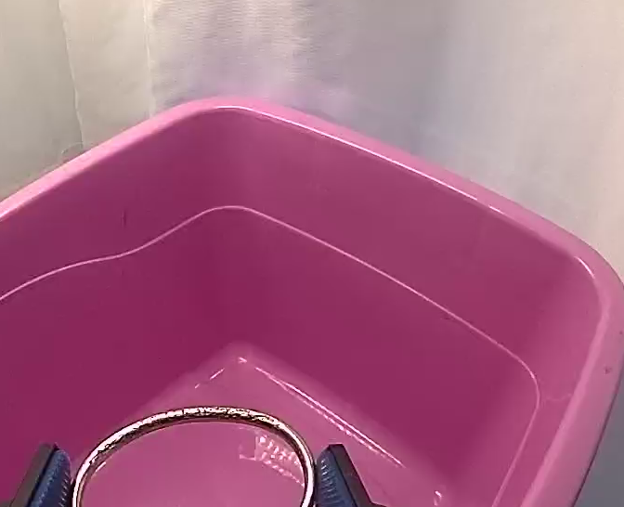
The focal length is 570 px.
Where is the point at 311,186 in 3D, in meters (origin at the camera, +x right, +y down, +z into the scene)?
(0.000, -0.036, 0.305)

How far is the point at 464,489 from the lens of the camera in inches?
12.44

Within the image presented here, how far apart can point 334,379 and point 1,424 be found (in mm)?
208

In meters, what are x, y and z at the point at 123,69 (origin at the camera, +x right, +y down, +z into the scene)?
(-0.128, -0.136, 0.381)

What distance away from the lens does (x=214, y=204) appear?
33.6cm

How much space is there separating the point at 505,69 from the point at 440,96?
0.143ft

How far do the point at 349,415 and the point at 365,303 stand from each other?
0.298ft

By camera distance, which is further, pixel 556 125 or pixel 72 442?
pixel 72 442

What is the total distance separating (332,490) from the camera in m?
0.11

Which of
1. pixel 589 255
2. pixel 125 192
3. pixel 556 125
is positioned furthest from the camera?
pixel 125 192

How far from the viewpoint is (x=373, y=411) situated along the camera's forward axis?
35.5 centimetres

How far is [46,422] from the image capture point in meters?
0.29

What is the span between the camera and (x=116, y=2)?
0.35 metres

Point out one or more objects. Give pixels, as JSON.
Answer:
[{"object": "silver bangle", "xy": [194, 494]}]

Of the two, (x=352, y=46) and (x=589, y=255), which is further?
(x=352, y=46)

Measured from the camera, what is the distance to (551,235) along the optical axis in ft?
0.77

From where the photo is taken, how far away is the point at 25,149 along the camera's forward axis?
0.45 m

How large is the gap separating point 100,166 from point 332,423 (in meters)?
0.22
